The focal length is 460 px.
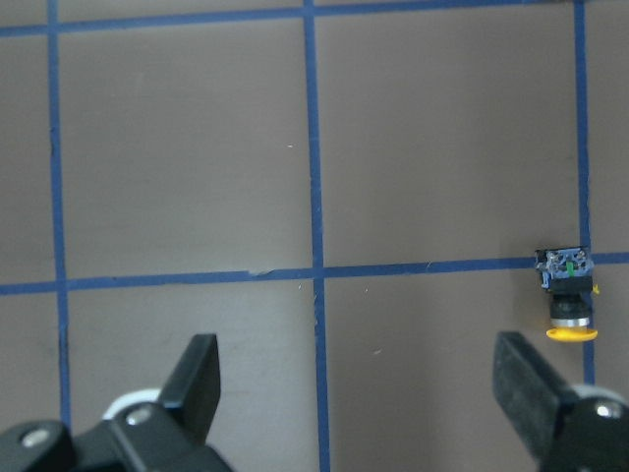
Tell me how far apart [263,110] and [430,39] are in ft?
0.533

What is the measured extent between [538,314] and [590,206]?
10.6cm

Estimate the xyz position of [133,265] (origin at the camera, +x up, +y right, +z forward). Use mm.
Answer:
(-28, -174, 422)

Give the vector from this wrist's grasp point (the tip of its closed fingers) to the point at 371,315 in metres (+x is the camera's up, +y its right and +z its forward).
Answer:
(-0.034, 0.033, 0.257)

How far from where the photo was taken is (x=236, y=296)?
419 millimetres

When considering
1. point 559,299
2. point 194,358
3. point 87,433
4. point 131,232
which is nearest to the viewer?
point 87,433

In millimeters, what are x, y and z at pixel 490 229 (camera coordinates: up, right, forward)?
(4, 151, 412)

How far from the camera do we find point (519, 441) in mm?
413

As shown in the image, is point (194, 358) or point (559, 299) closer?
point (194, 358)

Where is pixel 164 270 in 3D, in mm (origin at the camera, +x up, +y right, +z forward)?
(-33, -145, 421)

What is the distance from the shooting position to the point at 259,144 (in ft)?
1.368

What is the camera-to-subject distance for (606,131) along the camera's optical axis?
16.05 inches

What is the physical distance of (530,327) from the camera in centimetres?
41.3

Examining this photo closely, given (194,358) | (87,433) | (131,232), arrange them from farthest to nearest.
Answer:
(131,232) → (194,358) → (87,433)

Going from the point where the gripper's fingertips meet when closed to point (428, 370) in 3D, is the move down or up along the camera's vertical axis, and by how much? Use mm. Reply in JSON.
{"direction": "down", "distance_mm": 84}

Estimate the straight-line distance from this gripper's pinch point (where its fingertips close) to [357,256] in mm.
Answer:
258

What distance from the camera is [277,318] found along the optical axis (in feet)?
1.373

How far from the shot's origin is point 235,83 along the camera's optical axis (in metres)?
0.417

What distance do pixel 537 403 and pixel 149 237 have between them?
1.230 feet

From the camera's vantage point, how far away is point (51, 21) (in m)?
0.421

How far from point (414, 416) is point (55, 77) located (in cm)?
45.1

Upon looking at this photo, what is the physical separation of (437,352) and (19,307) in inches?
15.28

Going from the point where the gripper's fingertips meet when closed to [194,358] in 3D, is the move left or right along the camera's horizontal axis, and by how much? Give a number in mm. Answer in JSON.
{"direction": "left", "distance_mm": 47}

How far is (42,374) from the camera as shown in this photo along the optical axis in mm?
426

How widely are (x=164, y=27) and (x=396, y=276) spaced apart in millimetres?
310

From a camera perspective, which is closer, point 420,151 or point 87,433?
point 87,433
